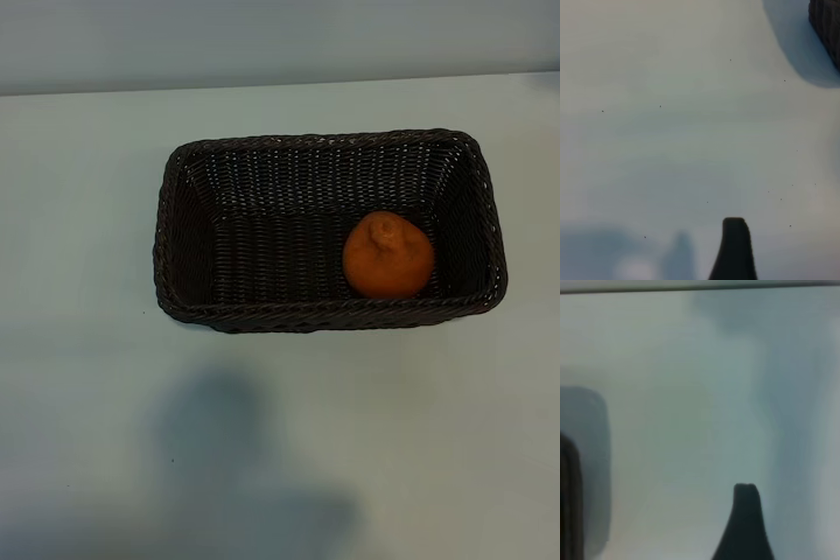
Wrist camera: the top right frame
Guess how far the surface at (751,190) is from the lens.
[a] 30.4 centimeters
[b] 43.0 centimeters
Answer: [a]
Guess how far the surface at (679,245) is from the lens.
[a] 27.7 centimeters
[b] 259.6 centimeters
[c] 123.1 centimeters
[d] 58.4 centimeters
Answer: [a]
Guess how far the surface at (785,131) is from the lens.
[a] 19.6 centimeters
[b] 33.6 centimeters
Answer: [b]
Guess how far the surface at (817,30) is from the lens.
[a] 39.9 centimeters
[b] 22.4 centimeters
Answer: [a]
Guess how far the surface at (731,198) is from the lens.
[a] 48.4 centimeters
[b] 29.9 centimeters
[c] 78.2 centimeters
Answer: [b]
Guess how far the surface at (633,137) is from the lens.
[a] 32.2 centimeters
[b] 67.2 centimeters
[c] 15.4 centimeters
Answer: [a]
